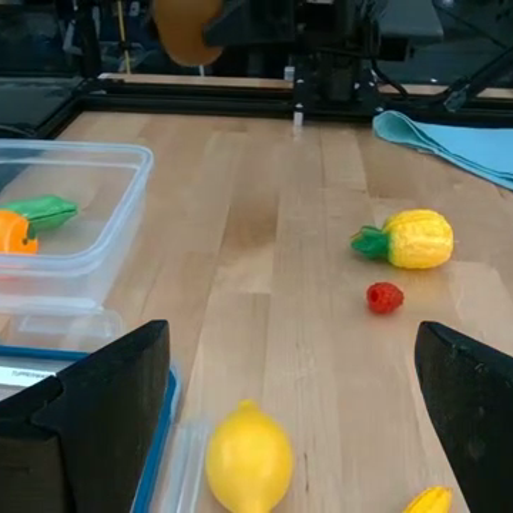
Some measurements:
Determine whether the tupperware located at (54, 282) is positioned to the right of the gripper in the frame.
[A] Yes
[B] No
=> B
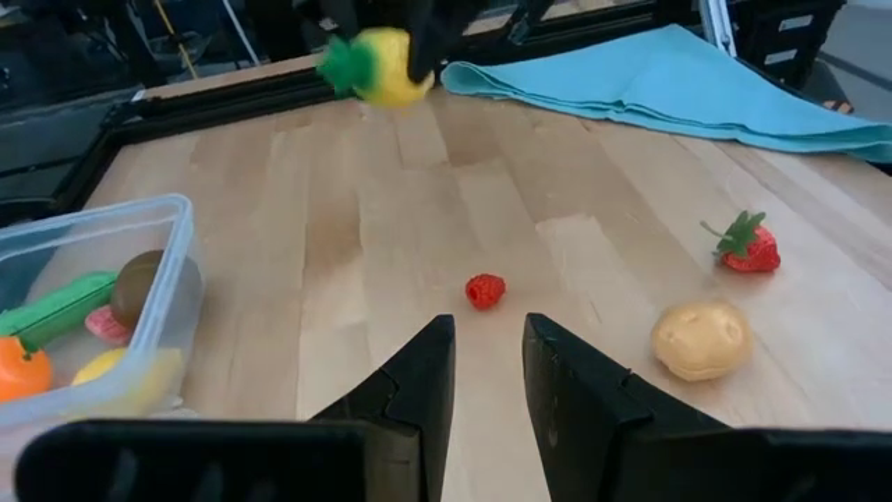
Determine whether the strawberry located at (747, 244) is positioned to the right of the gripper in the frame.
[A] Yes
[B] No
=> A
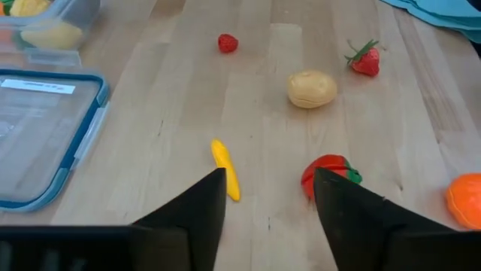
Determine whether the yellow toy banana located at (219, 150) is positioned to the right of the gripper in the frame.
[A] No
[B] Yes
=> A
